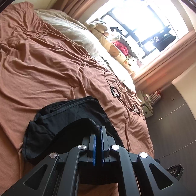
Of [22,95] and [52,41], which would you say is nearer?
[22,95]

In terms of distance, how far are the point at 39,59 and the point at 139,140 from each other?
2.559 ft

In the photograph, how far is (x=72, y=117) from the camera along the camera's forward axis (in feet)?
0.99

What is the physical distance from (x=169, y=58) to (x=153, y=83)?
636 millimetres

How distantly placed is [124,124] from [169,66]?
1562mm

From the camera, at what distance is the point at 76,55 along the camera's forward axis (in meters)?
0.56

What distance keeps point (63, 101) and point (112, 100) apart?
301mm

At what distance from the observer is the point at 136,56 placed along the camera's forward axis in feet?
5.03

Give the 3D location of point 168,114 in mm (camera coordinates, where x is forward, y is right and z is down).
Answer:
(1332, 1301, 269)

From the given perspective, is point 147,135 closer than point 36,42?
No

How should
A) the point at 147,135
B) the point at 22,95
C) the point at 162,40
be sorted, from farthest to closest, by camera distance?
the point at 162,40 → the point at 147,135 → the point at 22,95

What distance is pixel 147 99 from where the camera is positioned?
1453 mm

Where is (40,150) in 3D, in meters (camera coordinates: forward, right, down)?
(0.161, -0.137, 0.120)

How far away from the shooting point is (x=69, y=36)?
2.049 feet

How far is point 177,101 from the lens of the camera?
4.222 feet

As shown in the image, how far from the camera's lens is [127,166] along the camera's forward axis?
0.05m

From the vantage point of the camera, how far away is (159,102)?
1619 mm
